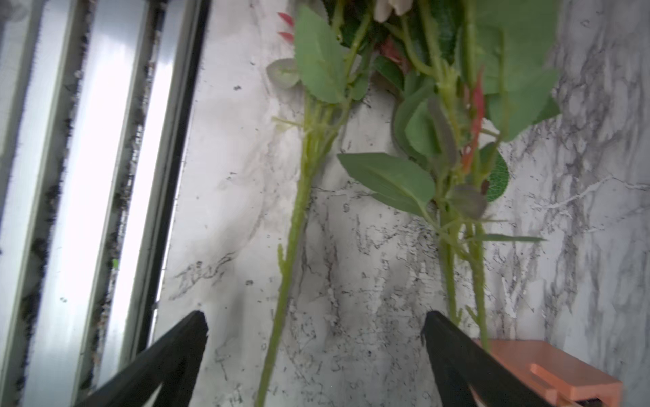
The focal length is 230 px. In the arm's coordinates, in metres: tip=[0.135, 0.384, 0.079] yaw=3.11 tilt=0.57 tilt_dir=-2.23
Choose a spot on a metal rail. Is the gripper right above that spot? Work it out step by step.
Metal rail: pixel (87, 176)
Where the gripper would land: (287, 279)
Error right in the picture ~ -0.105 m
Error up in the picture ~ 0.060 m
Picture right, in the arm's axes = (cos(yaw), sin(yaw)) = (cos(3.11), sin(3.11)) = (-1.000, 0.032)
Picture up, in the arm's axes = (-sin(yaw), cos(yaw)) = (-0.032, -1.000)
Move = error right * picture right + error up * picture up = -0.105 * (-1.000, 0.032) + 0.060 * (-0.032, -1.000) = (0.103, -0.063) m
Target = tip + move = (0.135, 0.384) + (0.103, -0.063) = (0.238, 0.321) m
Length of the move = sqrt(0.103**2 + (-0.063)**2) = 0.121 m
Lined up (within 0.02 m)? 0.121 >= 0.02, so no
